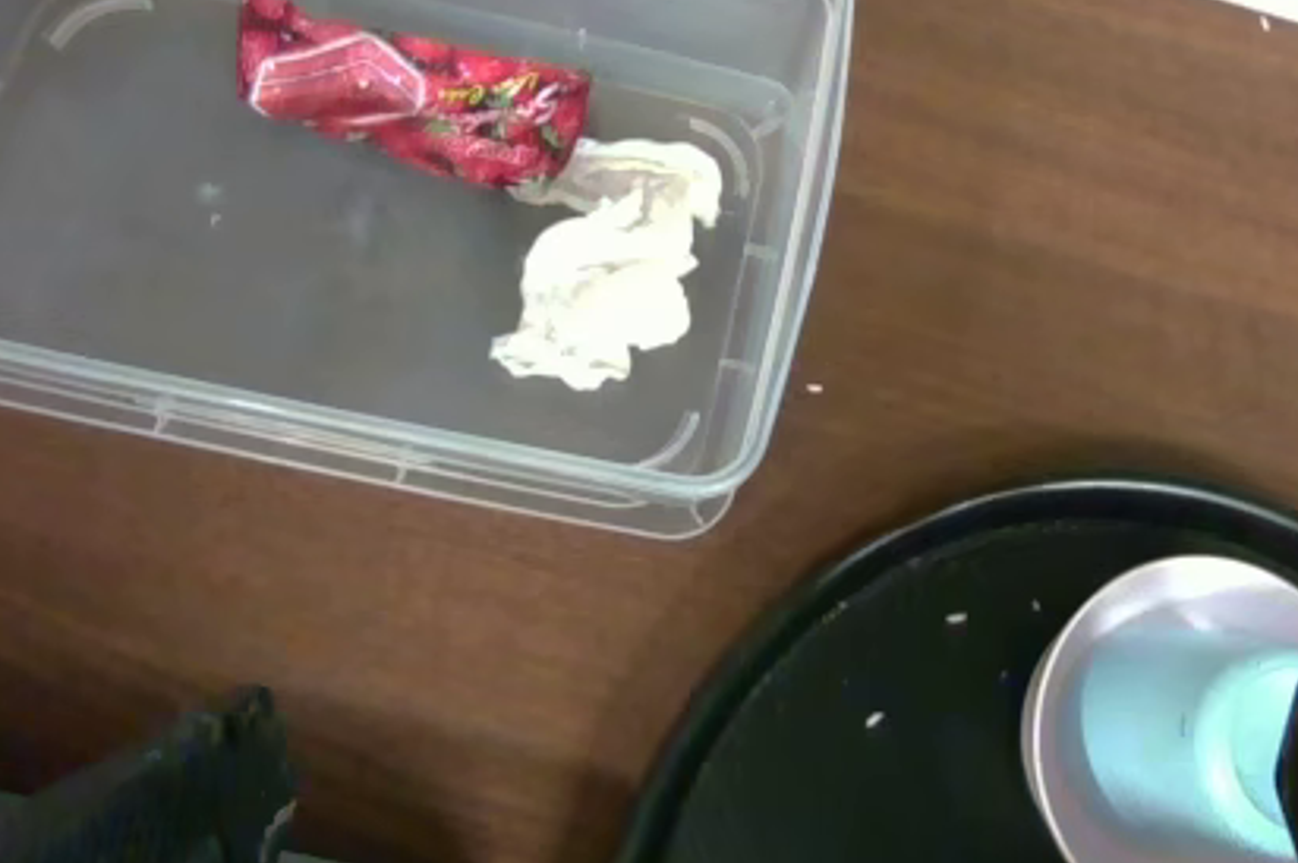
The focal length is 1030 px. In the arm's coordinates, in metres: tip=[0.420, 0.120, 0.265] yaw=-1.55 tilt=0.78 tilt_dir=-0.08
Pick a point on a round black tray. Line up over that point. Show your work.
Round black tray: pixel (836, 817)
Where the gripper would land: (708, 716)
Offset right in the picture ≈ 0.044 m
Offset up in the picture ≈ -0.033 m
Picture right, in the arm's axes = (cos(yaw), sin(yaw)) = (cos(-1.55), sin(-1.55)) = (0.021, -1.000)
Picture up, in the arm's axes = (-sin(yaw), cos(yaw)) = (1.000, 0.021)
Move = offset right × picture right + offset up × picture up = 0.044 × (0.021, -1.000) + (-0.033) × (1.000, 0.021) = (-0.032, -0.045) m
Goal = tip + move = (0.420, 0.120) + (-0.032, -0.045) = (0.388, 0.075) m
Length of the move = √((-0.032)² + (-0.045)²) = 0.055 m
Lined up before moving (within 0.02 m)? 0.055 ≥ 0.02, so no
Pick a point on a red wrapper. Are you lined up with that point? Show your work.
Red wrapper: pixel (470, 114)
Where the gripper would land: (708, 716)
Offset right in the picture ≈ -0.098 m
Offset up in the picture ≈ 0.211 m
Picture right, in the arm's axes = (cos(yaw), sin(yaw)) = (cos(-1.55), sin(-1.55)) = (0.021, -1.000)
Picture up, in the arm's axes = (-sin(yaw), cos(yaw)) = (1.000, 0.021)
Move = offset right × picture right + offset up × picture up = -0.098 × (0.021, -1.000) + 0.211 × (1.000, 0.021) = (0.209, 0.102) m
Goal = tip + move = (0.420, 0.120) + (0.209, 0.102) = (0.629, 0.222) m
Length of the move = √(0.209² + 0.102²) = 0.233 m
Lined up (within 0.02 m)? 0.233 ≥ 0.02, so no
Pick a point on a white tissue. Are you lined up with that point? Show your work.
White tissue: pixel (612, 256)
Where the gripper would land: (708, 716)
Offset right in the picture ≈ -0.041 m
Offset up in the picture ≈ 0.154 m
Picture right, in the arm's axes = (cos(yaw), sin(yaw)) = (cos(-1.55), sin(-1.55)) = (0.021, -1.000)
Picture up, in the arm's axes = (-sin(yaw), cos(yaw)) = (1.000, 0.021)
Move = offset right × picture right + offset up × picture up = -0.041 × (0.021, -1.000) + 0.154 × (1.000, 0.021) = (0.153, 0.044) m
Goal = tip + move = (0.420, 0.120) + (0.153, 0.044) = (0.573, 0.164) m
Length of the move = √(0.153² + 0.044²) = 0.159 m
Lined up (within 0.02 m)? 0.159 ≥ 0.02, so no
